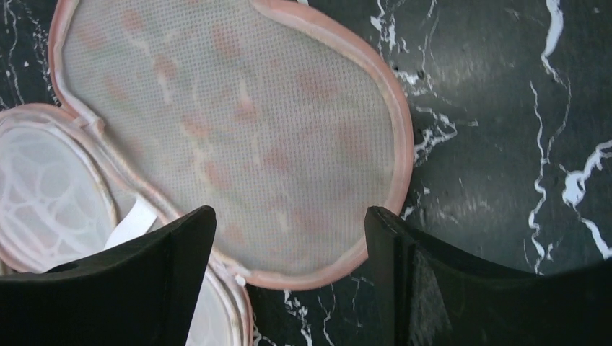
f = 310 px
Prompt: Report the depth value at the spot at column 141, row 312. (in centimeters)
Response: 8.0 centimeters

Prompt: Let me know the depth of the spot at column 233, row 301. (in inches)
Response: 9.7 inches

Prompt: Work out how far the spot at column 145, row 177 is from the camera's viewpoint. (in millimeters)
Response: 264 millimeters

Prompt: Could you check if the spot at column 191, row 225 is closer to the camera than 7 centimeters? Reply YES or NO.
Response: NO

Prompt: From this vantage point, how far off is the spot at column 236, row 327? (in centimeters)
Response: 24.4 centimeters

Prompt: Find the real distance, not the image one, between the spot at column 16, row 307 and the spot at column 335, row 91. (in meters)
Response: 0.197 meters

